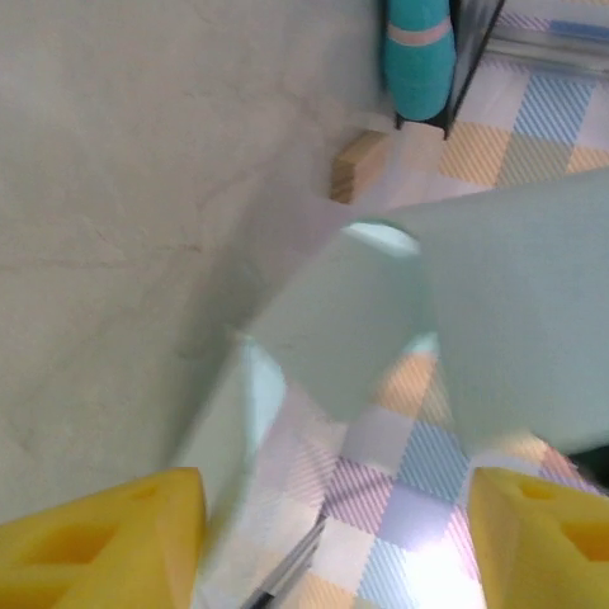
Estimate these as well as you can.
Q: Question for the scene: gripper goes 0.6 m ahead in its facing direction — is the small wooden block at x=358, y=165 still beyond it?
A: No
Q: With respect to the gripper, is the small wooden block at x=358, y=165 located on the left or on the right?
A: Right
